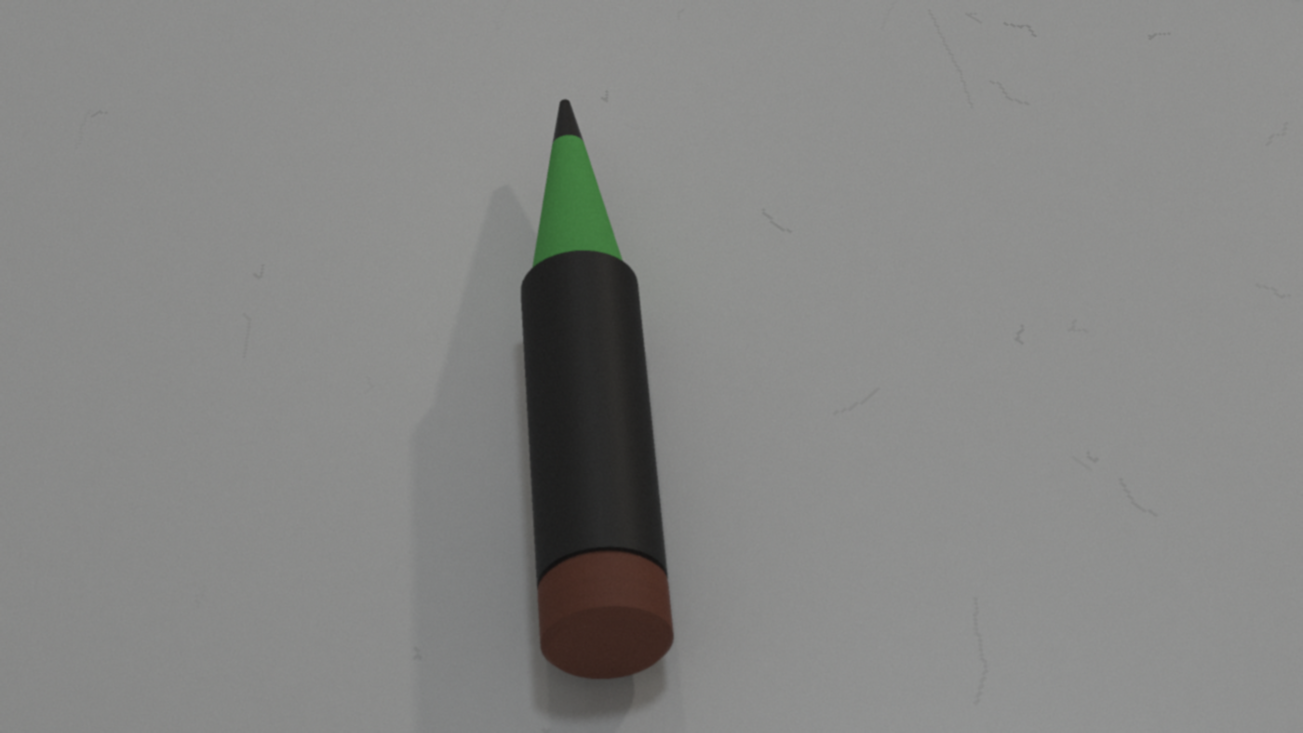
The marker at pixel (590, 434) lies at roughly 0.290 m from the camera.
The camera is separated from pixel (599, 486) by 0.285 m.
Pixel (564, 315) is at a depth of 0.304 m.
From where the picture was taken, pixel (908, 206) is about 0.337 m away.
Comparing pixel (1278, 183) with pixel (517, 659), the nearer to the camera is pixel (517, 659).
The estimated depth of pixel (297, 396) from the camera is 0.318 m.
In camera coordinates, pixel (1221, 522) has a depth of 0.298 m.
